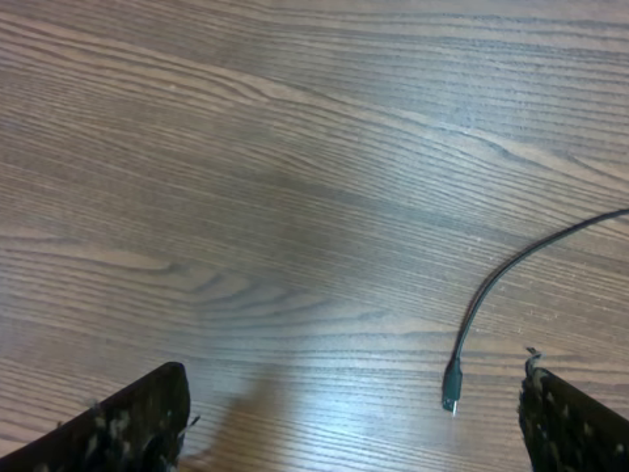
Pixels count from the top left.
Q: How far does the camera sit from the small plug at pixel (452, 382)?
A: Around 0.38 m
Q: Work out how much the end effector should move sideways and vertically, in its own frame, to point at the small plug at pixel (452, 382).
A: Right by 0.08 m, down by 0.21 m
